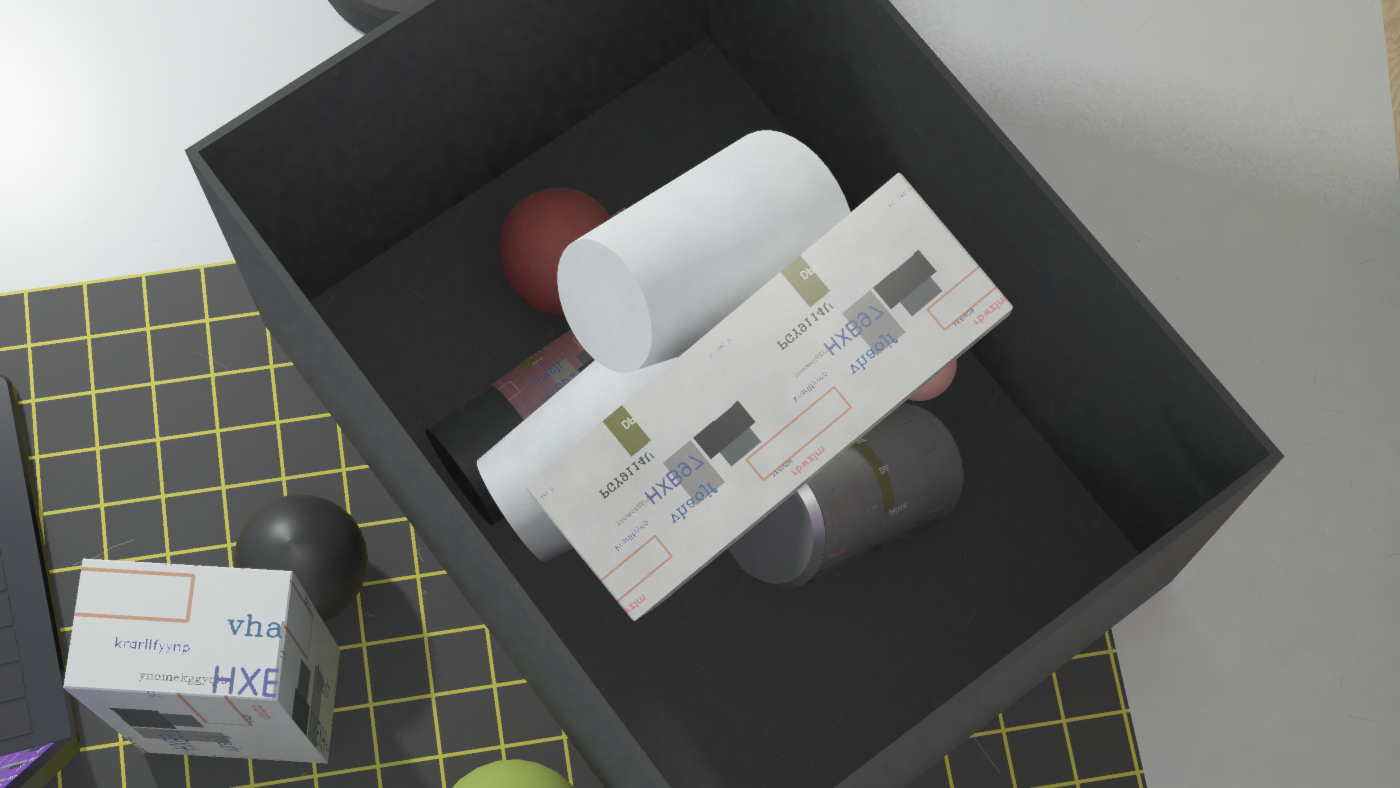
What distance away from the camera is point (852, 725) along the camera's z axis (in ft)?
3.73

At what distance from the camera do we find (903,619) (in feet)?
3.79

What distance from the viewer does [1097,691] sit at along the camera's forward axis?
3.763 ft

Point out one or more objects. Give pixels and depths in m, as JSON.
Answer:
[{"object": "ball", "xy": [308, 549], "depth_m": 1.095}, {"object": "can", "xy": [859, 502], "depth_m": 1.069}]

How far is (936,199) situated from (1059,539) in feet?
0.64

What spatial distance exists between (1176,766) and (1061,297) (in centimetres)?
26.0

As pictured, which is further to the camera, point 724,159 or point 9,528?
point 9,528

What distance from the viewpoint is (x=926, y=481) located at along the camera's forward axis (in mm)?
1108

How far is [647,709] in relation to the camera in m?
1.14

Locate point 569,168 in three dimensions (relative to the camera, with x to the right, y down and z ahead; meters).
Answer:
(-0.072, -0.124, 1.233)

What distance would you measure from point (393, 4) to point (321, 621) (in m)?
0.36

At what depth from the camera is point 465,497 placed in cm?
117.0

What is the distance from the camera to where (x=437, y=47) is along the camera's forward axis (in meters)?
1.06

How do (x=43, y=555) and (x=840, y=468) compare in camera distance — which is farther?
(x=43, y=555)

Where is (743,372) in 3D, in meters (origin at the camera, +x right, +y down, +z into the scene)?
(0.018, -0.009, 0.929)

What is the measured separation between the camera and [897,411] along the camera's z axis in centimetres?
113.2

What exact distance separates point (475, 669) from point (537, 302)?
19.2 centimetres
